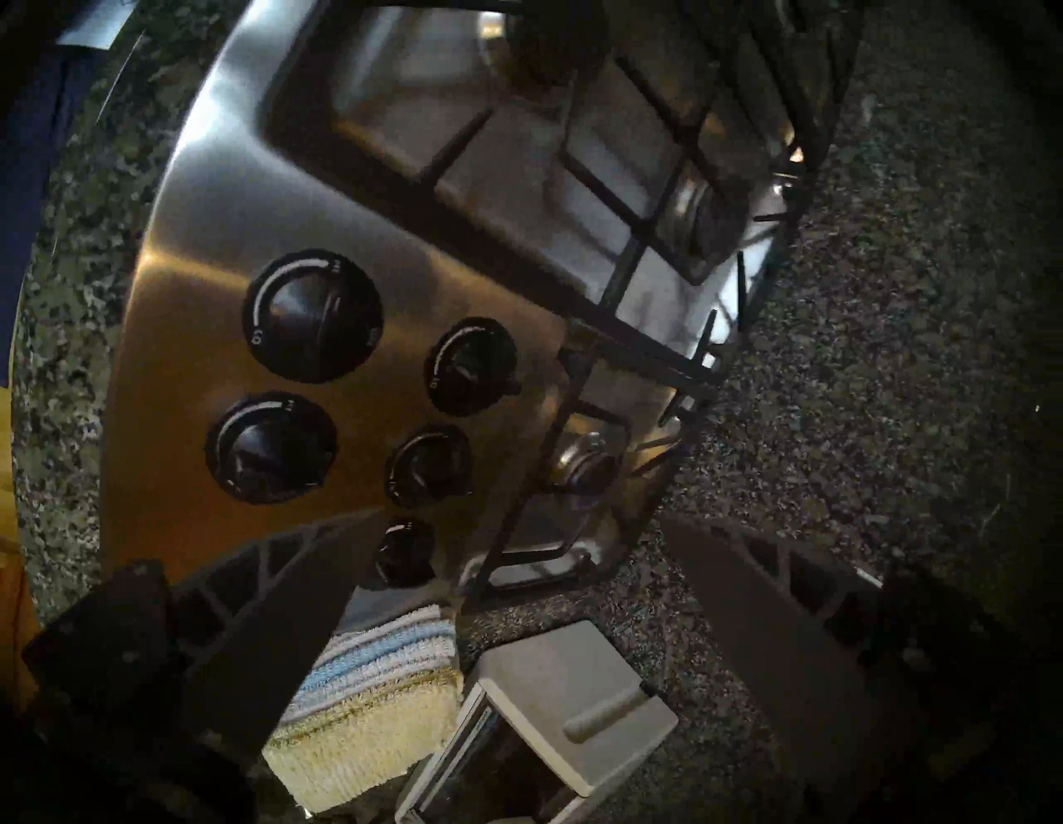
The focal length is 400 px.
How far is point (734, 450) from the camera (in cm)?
49.1
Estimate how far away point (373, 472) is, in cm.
25.5
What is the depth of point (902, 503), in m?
0.352
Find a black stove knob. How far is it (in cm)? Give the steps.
Position in the image: (312, 310)
Edges: (245, 336), (379, 297)
Apparent size = sqrt((379 - 245)^2 + (336 - 297)^2) = 140 px
Physical size ≈ 6.8 cm
Distance = focal length * physical size / apparent size = 400 * 6.8 / 140 = 19.4 cm
